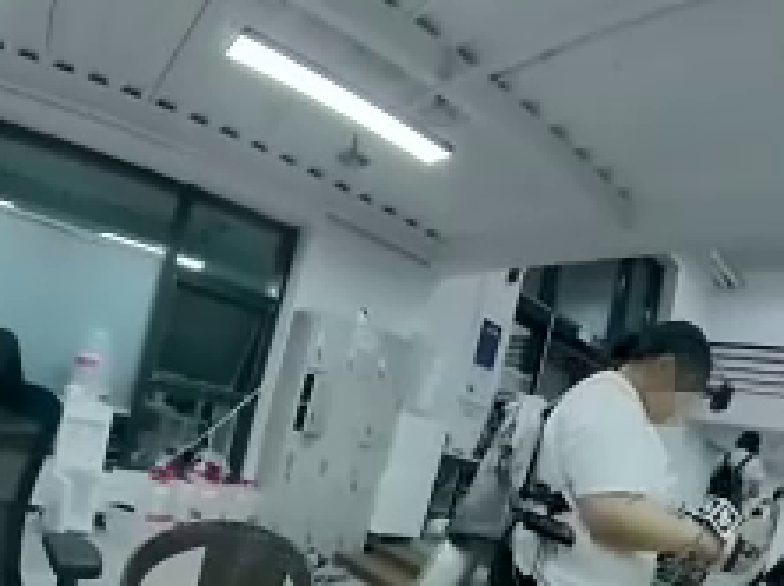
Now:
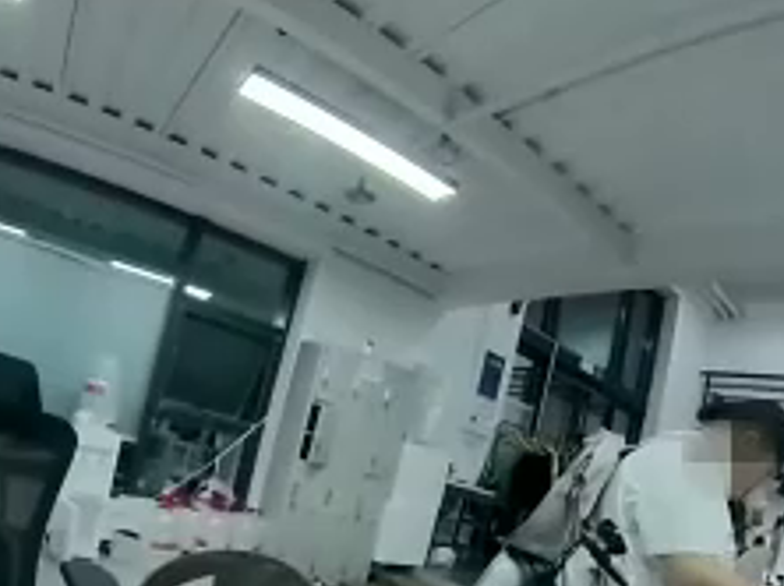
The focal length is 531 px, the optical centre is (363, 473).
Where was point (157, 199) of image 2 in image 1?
[146, 167]
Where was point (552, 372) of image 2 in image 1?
[550, 342]
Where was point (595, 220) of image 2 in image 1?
[593, 185]
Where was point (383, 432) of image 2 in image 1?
[378, 401]
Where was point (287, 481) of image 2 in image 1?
[282, 452]
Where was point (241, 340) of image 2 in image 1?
[235, 310]
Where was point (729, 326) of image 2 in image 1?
[730, 296]
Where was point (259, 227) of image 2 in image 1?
[251, 195]
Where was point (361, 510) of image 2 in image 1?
[357, 480]
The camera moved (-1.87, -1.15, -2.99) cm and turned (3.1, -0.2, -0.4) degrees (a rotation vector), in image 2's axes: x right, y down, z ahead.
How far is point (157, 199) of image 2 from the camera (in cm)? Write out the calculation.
In image 1: (146, 167)
Lens distortion: too large to triangulate
Estimated depth ≈ 362.5 cm
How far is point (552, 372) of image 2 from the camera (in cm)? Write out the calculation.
In image 1: (550, 342)
Lens distortion: too large to triangulate
Estimated depth ≈ 557.4 cm
